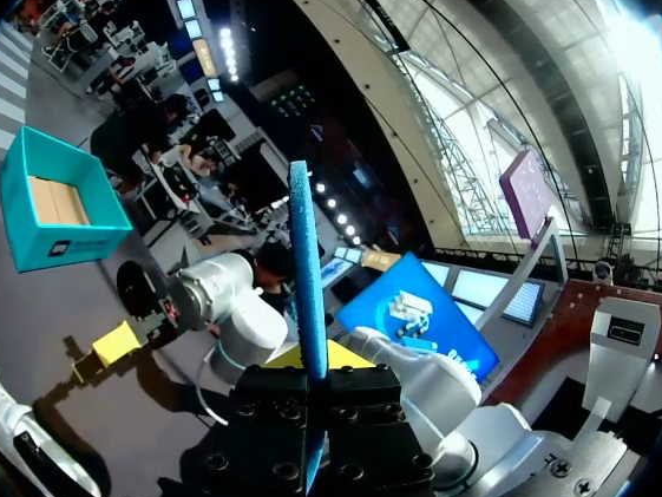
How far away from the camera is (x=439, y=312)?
1.454 m

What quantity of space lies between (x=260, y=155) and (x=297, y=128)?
1.154 m

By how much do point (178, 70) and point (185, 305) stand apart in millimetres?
6077

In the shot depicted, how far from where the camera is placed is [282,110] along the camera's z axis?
5220mm

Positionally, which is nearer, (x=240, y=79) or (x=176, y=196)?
(x=176, y=196)

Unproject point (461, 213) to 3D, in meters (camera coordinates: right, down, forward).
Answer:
(3.151, -0.838, 5.377)

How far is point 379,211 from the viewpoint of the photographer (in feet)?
20.454

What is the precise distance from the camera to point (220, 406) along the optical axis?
0.592 metres

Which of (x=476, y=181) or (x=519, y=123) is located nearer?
(x=519, y=123)

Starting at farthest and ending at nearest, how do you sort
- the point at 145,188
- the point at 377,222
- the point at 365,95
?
the point at 377,222 → the point at 365,95 → the point at 145,188

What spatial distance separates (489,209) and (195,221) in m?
5.222

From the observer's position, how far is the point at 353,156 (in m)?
5.858

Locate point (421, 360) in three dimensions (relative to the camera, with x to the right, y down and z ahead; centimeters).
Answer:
(13.9, 17.1, 33.6)

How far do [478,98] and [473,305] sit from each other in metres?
3.804

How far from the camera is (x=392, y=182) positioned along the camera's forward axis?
237.96 inches

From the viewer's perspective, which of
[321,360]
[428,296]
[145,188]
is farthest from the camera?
[145,188]

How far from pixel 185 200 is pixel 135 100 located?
11.412ft

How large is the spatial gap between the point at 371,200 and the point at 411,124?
7.167 feet

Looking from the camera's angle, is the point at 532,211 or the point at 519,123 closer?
the point at 532,211

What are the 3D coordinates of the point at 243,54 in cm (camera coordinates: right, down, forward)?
(-204.9, -464.9, 438.3)

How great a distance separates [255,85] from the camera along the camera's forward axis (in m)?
4.849

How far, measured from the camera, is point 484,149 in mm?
4093

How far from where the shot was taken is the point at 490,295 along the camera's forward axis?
9.047ft
